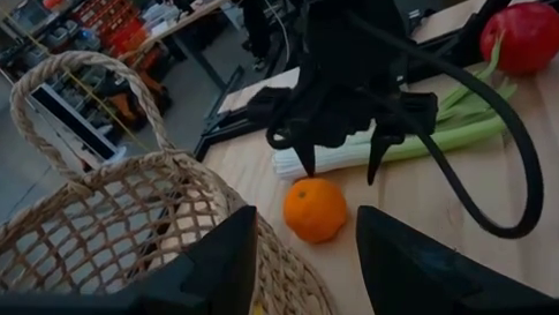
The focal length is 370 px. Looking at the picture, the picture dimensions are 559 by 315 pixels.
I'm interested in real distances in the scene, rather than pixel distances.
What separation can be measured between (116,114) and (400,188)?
3.747m

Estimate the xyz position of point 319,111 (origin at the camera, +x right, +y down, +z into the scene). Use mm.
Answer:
(32, -37, 301)

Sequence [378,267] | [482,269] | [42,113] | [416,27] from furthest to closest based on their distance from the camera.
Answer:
[42,113] → [416,27] → [378,267] → [482,269]

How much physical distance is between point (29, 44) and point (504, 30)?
4460 millimetres

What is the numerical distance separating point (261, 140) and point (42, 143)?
40.1cm

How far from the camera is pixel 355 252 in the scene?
1.353 ft

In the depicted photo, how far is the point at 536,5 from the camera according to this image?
1.381ft

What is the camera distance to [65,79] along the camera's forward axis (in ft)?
11.834

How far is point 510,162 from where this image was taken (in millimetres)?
386

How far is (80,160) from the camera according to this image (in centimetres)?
375.2

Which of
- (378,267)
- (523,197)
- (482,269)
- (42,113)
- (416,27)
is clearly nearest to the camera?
(482,269)

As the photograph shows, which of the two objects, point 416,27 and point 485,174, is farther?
point 416,27

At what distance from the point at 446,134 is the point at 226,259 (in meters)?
0.415

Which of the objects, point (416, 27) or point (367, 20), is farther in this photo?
point (416, 27)

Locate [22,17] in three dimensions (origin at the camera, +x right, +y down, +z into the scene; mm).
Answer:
(-2811, -1524, 4048)

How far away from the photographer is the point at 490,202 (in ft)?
1.208

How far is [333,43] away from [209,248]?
19.7cm

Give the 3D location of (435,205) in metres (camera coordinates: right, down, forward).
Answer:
(0.167, 0.052, 0.399)

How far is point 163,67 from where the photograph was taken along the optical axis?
4.209m

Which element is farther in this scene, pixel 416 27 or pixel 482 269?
pixel 416 27

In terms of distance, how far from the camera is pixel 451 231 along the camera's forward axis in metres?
0.369

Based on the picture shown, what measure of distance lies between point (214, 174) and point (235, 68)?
3.376 metres

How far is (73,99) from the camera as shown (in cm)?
363.3
